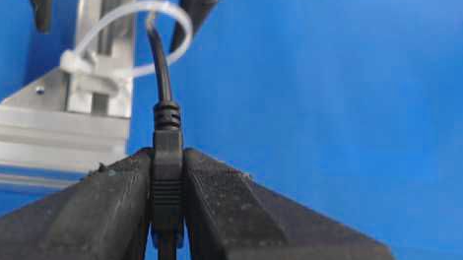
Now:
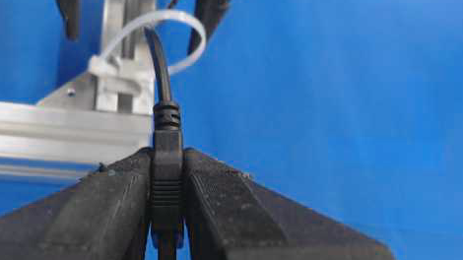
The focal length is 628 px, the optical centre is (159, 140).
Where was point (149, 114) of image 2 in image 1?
[126, 117]
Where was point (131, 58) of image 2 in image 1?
[108, 54]
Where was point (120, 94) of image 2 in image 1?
[95, 93]
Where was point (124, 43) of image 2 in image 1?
[101, 37]
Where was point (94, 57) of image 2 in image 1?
[67, 52]
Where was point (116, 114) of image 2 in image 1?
[90, 116]
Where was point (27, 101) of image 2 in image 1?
out of view
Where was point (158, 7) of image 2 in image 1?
out of view
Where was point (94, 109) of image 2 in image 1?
[65, 110]
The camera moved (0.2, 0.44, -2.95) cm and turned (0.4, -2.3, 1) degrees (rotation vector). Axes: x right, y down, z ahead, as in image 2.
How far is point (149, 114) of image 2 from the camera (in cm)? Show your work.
Match in image 1: (126, 117)
Lens distortion: small
With the camera's turn undone = (126, 117) rotated by (-0.4, 2.3, -1) degrees = (151, 122)
Shift in y = 122 - 114 = 8 px, too small to triangulate
Depth ≈ 31.2 cm
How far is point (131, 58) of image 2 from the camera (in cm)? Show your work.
Match in image 1: (108, 54)
Lens distortion: small
With the camera's turn undone = (108, 54) rotated by (-0.4, 2.3, -1) degrees = (132, 59)
Shift in x = 132 - 131 = 1 px, too small to triangulate
Depth ≈ 32.0 cm
